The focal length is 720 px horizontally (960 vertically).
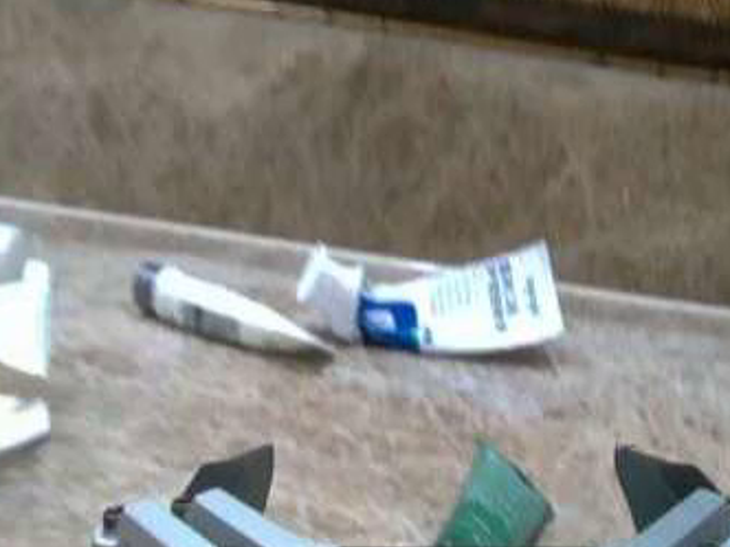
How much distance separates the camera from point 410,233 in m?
0.525

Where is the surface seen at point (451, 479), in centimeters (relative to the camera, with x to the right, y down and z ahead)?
(3.8, 6.7, 31.0)

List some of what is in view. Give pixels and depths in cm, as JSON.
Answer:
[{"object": "thin white tube", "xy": [225, 313], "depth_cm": 39.2}, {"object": "white-and-blue squeezed tube", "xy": [447, 304], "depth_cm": 43.0}]

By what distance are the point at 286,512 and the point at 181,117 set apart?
30.5 cm

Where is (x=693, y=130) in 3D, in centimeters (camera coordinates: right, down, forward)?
(23.3, -7.6, 48.9)

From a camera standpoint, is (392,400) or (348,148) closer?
(392,400)

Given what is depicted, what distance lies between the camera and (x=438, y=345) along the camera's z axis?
411mm

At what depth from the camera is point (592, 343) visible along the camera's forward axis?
44.3cm

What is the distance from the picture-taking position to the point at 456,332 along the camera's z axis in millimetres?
417

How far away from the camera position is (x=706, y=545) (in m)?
0.130

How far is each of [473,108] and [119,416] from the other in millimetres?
290

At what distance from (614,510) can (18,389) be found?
26.0 centimetres

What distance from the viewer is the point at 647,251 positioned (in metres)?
0.509

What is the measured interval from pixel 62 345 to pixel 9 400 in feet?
0.194

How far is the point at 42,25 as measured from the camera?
521 millimetres

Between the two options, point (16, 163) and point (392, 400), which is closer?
point (392, 400)

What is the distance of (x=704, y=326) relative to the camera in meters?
0.482

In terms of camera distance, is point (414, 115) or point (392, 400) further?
point (414, 115)
